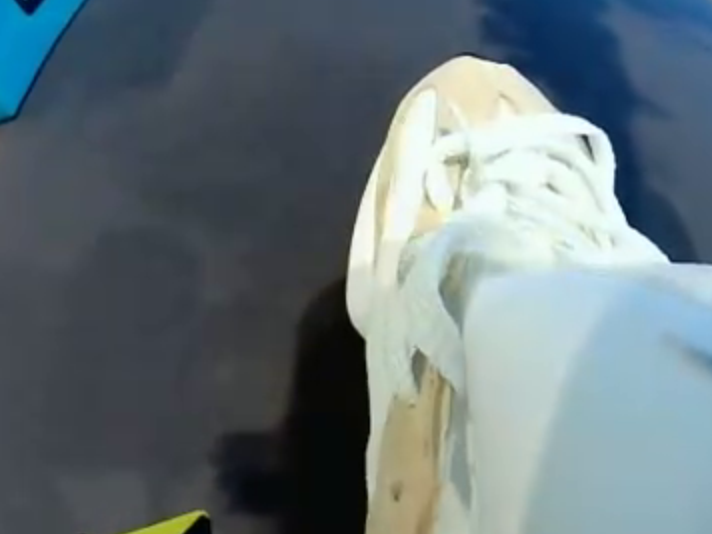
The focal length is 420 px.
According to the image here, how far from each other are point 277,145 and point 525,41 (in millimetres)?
174

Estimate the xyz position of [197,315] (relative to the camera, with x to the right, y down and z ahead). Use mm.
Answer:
(-72, 20, 182)

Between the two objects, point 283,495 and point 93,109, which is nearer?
point 283,495

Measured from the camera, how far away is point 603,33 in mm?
244

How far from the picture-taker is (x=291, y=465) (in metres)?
0.162

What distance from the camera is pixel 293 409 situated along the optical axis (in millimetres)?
169

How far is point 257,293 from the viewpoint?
7.27 inches

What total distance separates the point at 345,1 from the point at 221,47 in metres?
0.086

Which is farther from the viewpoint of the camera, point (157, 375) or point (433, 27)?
point (433, 27)

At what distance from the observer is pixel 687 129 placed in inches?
8.60

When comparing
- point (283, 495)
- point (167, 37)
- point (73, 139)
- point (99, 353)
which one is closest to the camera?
point (283, 495)

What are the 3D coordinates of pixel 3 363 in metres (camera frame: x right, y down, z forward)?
(-0.205, 0.042, 0.178)

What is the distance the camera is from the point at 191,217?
0.648 ft

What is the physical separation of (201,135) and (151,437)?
15.6 centimetres

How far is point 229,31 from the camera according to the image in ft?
0.788

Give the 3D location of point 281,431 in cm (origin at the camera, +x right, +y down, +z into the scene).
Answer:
(-3.2, 6.8, 16.6)

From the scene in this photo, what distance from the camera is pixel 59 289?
7.45 inches

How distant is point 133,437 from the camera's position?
16.5cm

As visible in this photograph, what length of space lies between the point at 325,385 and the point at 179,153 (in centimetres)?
14.5

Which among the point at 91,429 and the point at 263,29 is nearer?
the point at 91,429

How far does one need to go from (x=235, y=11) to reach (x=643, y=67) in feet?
0.942

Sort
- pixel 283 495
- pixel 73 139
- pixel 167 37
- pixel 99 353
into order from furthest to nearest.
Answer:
pixel 167 37, pixel 73 139, pixel 99 353, pixel 283 495

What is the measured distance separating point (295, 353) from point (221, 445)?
5.2cm
